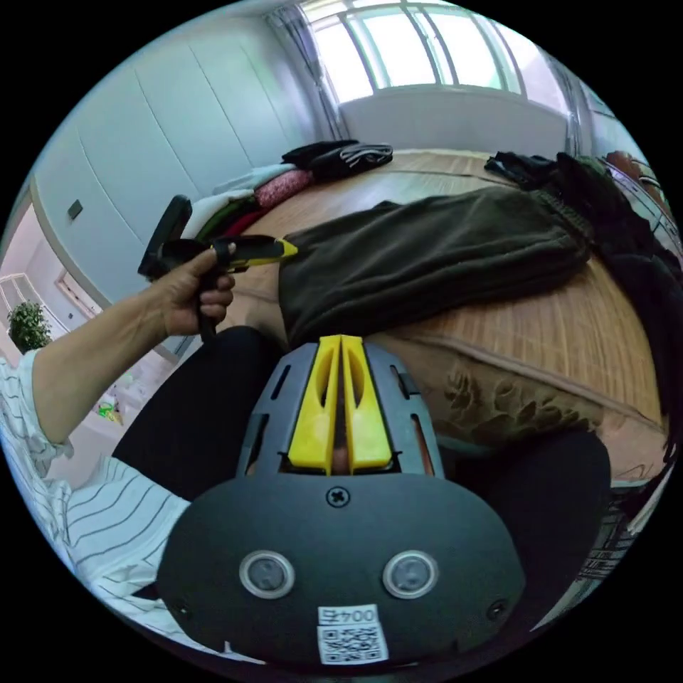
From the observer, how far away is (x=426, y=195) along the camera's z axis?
0.46 metres

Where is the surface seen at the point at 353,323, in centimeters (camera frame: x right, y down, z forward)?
(1.2, -3.0, 24.4)

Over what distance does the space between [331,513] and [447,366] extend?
0.721 ft

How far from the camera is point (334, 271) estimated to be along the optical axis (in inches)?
11.37

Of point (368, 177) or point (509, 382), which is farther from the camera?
point (368, 177)

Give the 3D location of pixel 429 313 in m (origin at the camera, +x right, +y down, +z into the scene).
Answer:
(0.104, -0.041, 0.227)

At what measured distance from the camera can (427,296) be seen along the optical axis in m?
0.22

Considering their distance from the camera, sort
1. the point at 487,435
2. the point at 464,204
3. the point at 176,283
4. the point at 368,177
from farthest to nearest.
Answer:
the point at 368,177, the point at 464,204, the point at 487,435, the point at 176,283

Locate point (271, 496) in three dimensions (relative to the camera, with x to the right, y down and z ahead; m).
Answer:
(-0.020, 0.041, 0.044)

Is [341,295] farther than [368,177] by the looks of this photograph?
No

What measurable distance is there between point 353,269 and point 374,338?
0.352 ft

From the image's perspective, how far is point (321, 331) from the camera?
0.25 metres

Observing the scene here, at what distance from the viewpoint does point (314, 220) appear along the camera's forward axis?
0.53 metres

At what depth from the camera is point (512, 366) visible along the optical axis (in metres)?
0.17

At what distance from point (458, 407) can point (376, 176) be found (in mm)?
951

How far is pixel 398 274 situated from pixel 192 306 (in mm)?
260

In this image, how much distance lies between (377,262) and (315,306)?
10.7 centimetres

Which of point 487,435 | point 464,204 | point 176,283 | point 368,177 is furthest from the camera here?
point 368,177

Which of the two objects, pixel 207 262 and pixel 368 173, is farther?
pixel 368 173

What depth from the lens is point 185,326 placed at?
202mm

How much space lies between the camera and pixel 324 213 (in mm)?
540

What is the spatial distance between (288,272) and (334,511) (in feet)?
1.15

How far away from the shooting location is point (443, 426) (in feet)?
0.89
